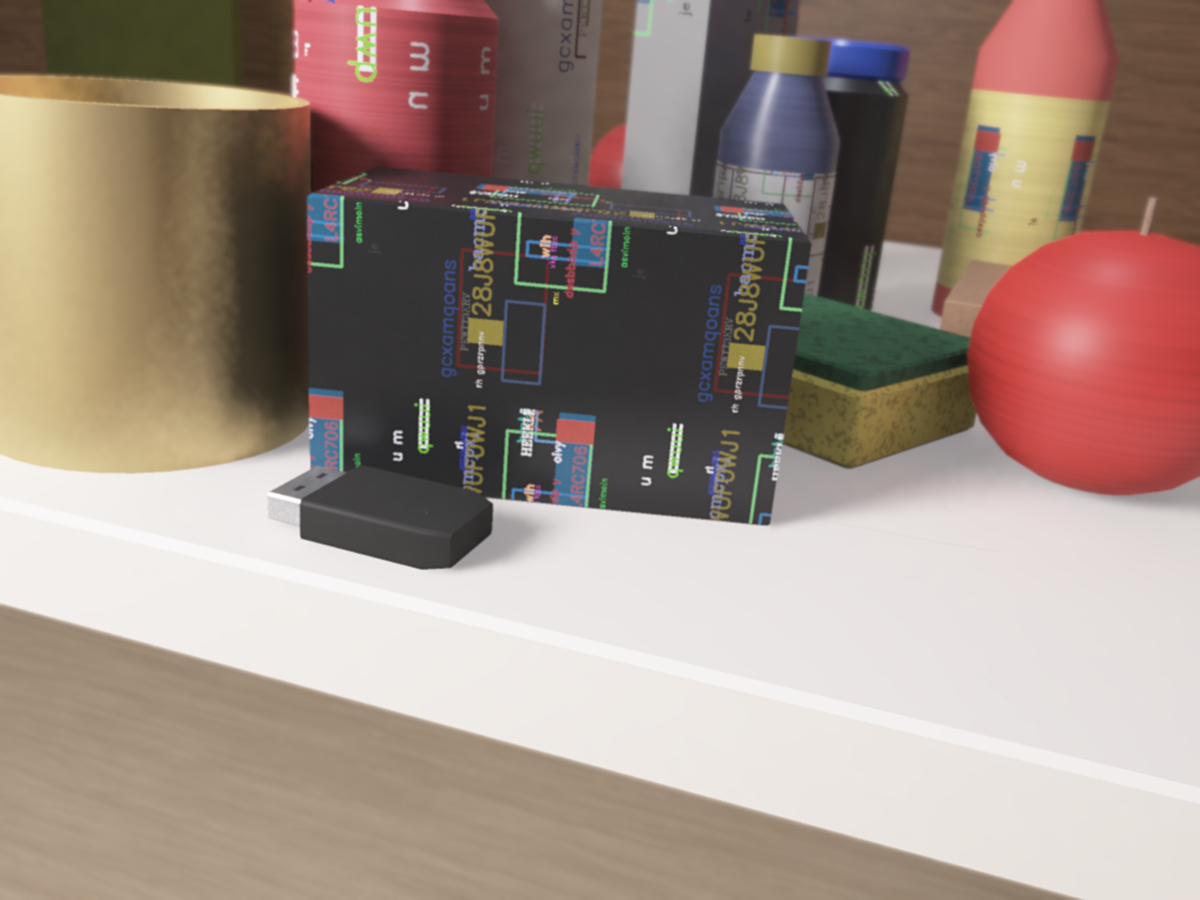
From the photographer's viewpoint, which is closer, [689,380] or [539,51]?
[689,380]

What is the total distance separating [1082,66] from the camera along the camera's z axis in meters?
0.485

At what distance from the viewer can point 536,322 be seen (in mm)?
272

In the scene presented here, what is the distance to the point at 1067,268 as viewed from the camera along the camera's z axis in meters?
0.305

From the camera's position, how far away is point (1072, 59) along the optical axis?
48.4 centimetres

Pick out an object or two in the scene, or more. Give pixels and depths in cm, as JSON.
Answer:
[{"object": "plug", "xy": [384, 515], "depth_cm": 25.0}]

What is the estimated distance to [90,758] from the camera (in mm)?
1593

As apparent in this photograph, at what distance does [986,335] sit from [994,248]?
0.714 feet

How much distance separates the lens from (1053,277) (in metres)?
0.306

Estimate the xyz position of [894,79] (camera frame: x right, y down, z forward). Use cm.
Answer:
(12.6, -15.9, 47.6)

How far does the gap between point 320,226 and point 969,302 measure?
26.1cm

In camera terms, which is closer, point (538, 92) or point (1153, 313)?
point (1153, 313)

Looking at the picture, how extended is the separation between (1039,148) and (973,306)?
0.401 feet

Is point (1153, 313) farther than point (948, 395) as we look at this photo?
No

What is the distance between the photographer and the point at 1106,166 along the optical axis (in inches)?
128.56

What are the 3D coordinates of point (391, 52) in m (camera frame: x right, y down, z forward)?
(-0.059, -0.113, 0.315)

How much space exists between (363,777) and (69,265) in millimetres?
1449

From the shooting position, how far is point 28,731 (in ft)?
5.376
